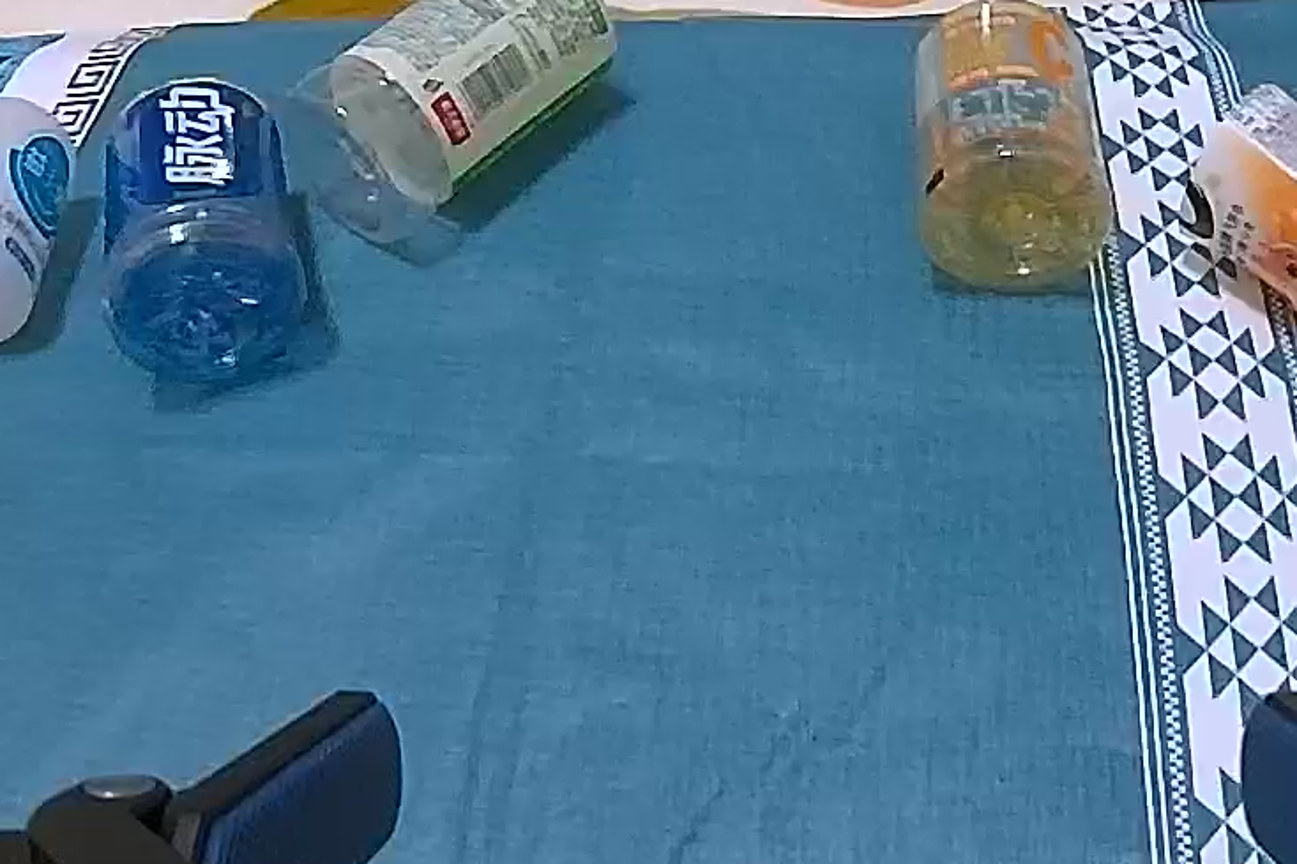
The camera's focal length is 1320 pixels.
In which direction, left or right, would the yellow bottle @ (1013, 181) need to slide to be horizontally centred in this wrist-camera image?
[A] left [B] right
=> A
From this view, does the yellow bottle appear narrower than 8.8 cm?
[A] No [B] Yes
=> B
